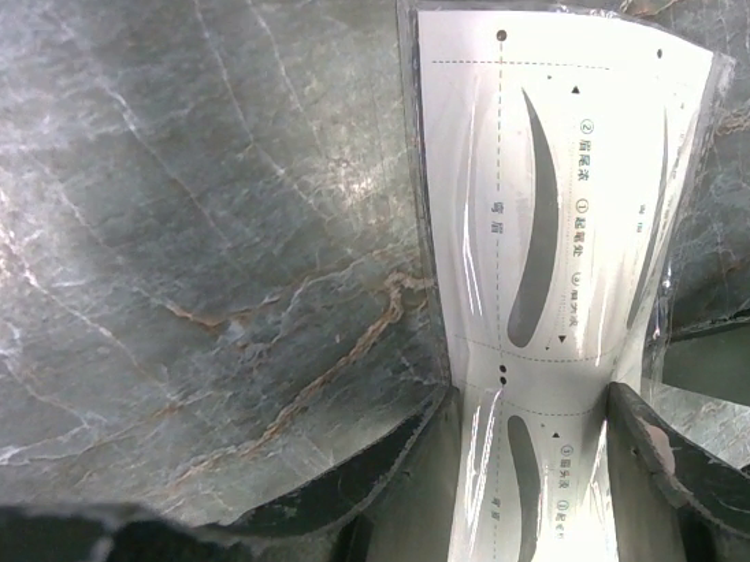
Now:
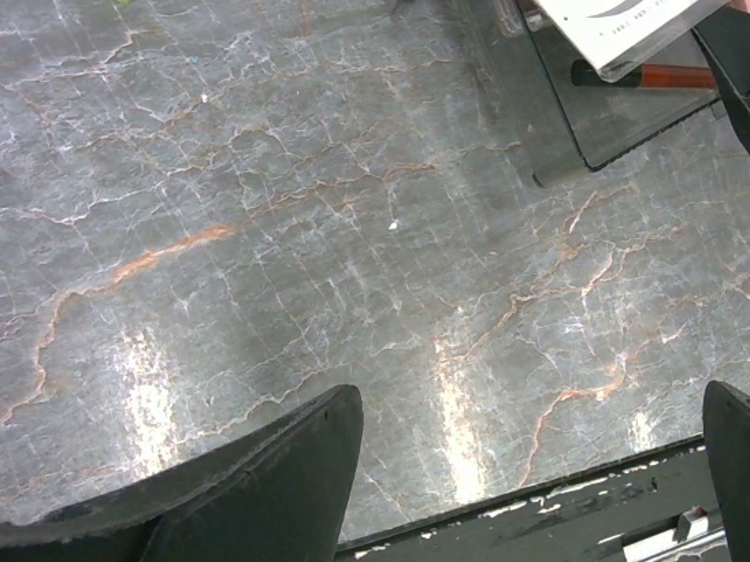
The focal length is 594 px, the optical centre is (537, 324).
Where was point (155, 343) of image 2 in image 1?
out of view
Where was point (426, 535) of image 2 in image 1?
out of view
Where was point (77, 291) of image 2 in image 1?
out of view
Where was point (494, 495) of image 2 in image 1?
out of view
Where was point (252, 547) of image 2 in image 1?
on the gripper
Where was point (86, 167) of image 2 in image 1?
out of view
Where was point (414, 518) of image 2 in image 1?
out of view
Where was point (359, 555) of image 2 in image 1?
out of view
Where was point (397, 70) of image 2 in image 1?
out of view
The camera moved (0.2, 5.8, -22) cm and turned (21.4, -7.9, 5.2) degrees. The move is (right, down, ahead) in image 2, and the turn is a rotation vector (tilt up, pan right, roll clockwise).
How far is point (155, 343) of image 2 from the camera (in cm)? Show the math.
Match in image 1: out of view, so can't triangulate
Estimated depth ≈ 27.1 cm
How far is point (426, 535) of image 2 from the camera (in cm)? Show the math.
Match in image 1: out of view, so can't triangulate
Estimated depth ≈ 32.2 cm
